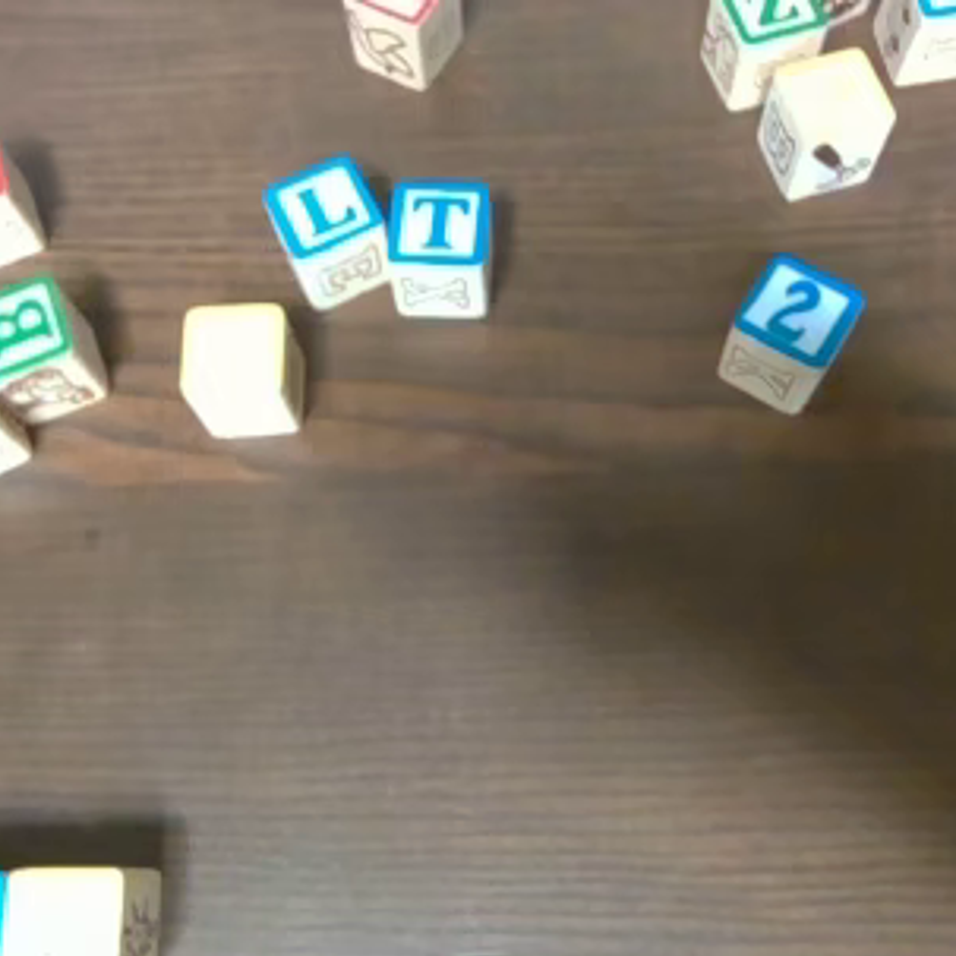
(1) Imagine looking back at the camera from the far side of the scene. Would the green-lettered block seen at 29,336 be on your left or right compared to the cube seen at 317,203?
Solution: right
(2) If the arm swaps the places of the green-lettered block seen at 29,336 and the cube seen at 317,203, which way does the green-lettered block seen at 29,336 travel in the image, left or right?
Solution: right
